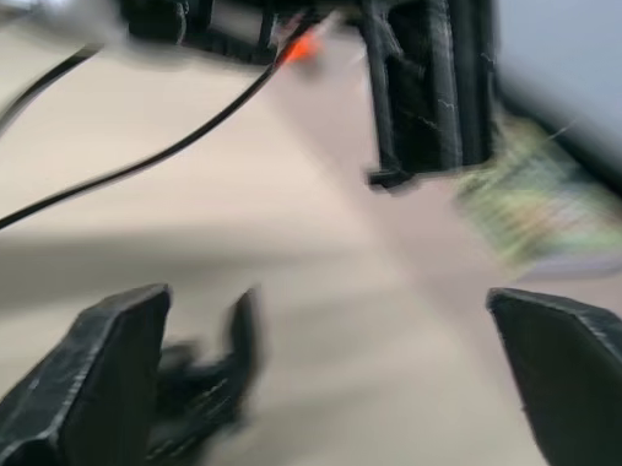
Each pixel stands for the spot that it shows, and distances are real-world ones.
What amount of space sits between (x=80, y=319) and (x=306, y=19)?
0.11 meters

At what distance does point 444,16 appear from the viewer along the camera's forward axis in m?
0.11

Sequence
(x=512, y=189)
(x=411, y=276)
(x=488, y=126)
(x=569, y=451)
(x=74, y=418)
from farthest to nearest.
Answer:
(x=512, y=189), (x=411, y=276), (x=488, y=126), (x=569, y=451), (x=74, y=418)

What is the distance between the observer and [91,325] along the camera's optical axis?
72 millimetres

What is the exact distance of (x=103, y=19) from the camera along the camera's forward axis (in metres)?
0.17

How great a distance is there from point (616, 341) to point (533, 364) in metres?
0.02

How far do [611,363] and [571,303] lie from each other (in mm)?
15

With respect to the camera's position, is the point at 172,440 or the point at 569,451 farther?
the point at 172,440

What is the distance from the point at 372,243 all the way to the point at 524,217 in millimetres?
179

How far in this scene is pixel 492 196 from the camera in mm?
523

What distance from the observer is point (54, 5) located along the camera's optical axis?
0.17 metres

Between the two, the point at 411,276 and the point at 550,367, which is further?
the point at 411,276

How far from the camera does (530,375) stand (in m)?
0.09

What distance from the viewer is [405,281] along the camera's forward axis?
424mm

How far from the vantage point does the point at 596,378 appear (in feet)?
0.23

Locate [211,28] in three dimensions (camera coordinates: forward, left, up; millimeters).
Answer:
(154, 31, 64)

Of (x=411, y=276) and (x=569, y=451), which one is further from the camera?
(x=411, y=276)

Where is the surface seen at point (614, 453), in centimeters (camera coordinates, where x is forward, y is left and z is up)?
(6.8, -4.3, -3.1)

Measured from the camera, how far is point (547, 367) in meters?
0.08

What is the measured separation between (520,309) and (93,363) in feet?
0.25

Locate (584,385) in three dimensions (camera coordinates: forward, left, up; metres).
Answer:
(0.073, -0.042, -0.023)

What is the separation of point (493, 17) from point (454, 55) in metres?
0.01

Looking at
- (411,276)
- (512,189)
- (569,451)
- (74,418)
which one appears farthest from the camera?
(512,189)
